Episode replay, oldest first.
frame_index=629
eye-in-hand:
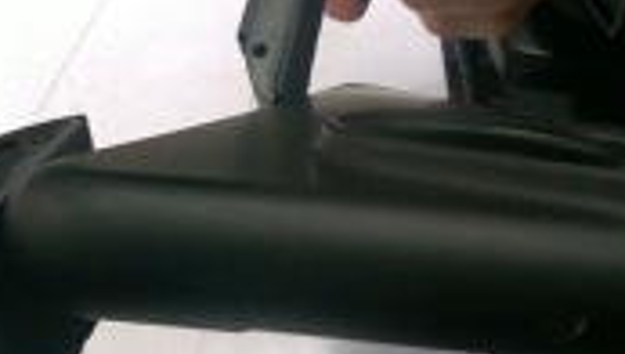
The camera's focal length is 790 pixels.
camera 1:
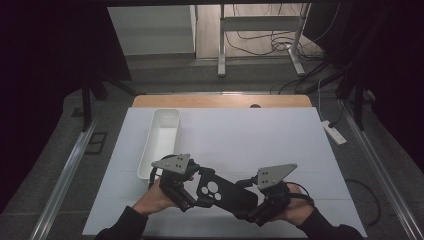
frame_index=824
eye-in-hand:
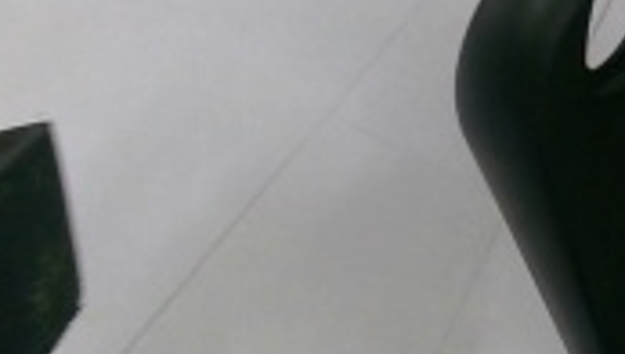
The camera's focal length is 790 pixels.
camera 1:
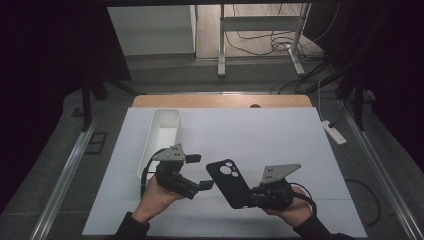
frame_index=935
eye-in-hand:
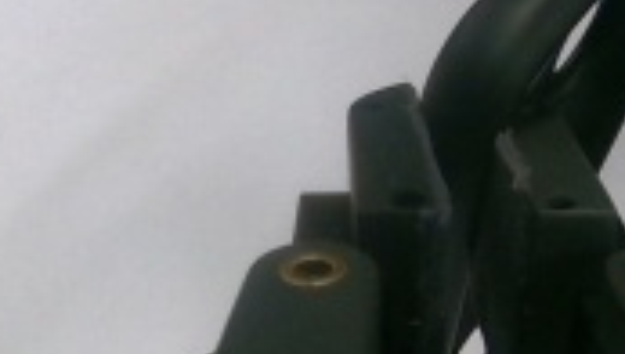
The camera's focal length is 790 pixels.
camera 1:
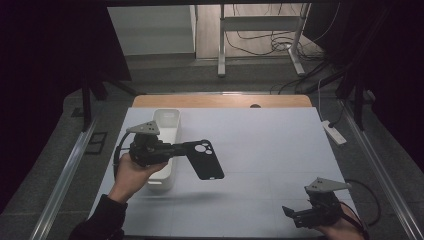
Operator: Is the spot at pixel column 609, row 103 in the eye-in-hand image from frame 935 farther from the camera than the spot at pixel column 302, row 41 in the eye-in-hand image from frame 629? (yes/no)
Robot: no
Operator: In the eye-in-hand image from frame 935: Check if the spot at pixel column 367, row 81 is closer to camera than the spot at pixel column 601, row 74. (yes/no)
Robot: no
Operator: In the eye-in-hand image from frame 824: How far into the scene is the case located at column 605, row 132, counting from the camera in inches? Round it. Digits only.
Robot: 6
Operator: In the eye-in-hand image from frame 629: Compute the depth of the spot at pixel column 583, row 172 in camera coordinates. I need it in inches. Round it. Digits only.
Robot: 3
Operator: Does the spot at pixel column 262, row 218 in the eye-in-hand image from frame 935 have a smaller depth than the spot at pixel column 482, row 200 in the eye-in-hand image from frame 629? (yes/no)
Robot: no
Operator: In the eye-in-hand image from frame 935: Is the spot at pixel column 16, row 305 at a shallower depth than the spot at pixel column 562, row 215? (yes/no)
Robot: no
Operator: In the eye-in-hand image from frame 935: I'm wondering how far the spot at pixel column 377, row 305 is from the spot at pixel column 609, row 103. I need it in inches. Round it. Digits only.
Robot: 3
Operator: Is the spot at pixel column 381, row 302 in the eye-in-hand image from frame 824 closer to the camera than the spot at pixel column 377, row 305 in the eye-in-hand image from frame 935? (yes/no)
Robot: no
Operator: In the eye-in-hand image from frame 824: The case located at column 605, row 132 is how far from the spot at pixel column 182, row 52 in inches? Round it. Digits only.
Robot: 10
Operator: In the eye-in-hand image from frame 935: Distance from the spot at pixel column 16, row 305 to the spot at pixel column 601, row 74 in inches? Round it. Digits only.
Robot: 9
